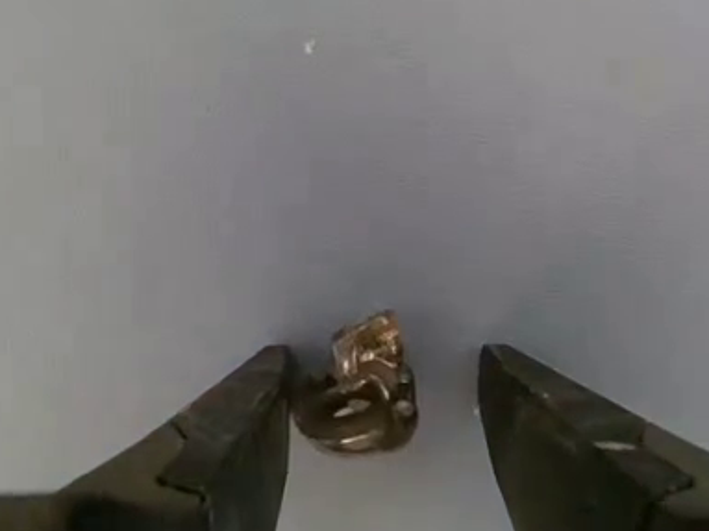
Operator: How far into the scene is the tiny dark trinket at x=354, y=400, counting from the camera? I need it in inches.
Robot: ~3.8 in.
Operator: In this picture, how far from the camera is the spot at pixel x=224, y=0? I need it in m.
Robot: ~0.087 m.
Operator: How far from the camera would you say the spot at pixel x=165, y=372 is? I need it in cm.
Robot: ~10.4 cm.
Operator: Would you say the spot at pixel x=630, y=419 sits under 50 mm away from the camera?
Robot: No.
